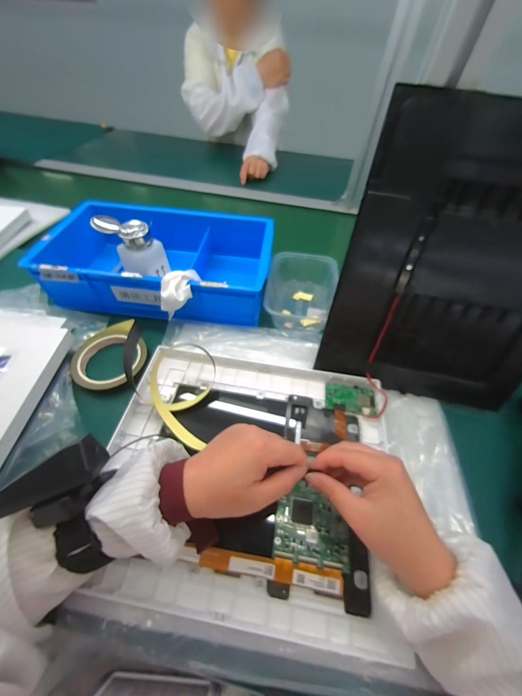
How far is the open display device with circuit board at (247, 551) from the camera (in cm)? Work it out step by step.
Edges: (78, 589), (416, 666)
Physical size ≈ 38.5 cm
Size in pixels = sqrt((416 - 78)^2 + (666 - 589)^2) = 347 px
Focal length ≈ 270 px
Distance from the camera = focal length * physical size / size in pixels = 270 * 38.5 / 347 = 30.0 cm
